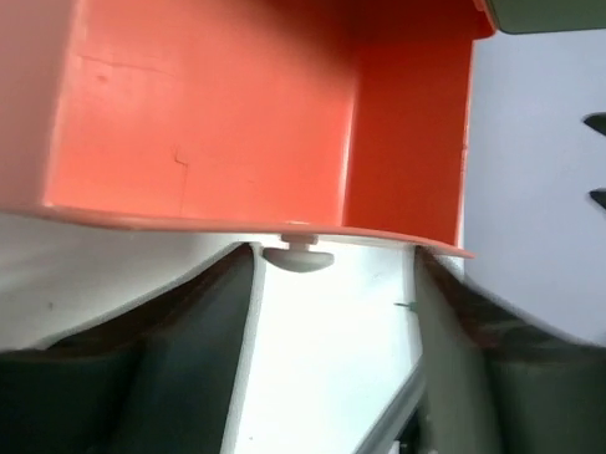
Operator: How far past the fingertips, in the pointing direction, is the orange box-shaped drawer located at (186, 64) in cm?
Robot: 4.7 cm
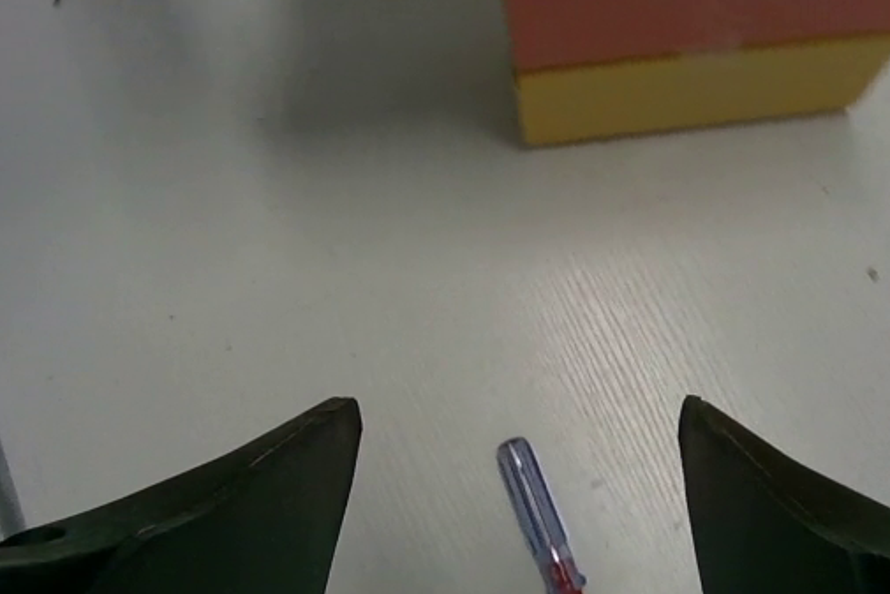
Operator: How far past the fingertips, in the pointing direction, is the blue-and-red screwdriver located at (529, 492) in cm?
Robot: 8.3 cm
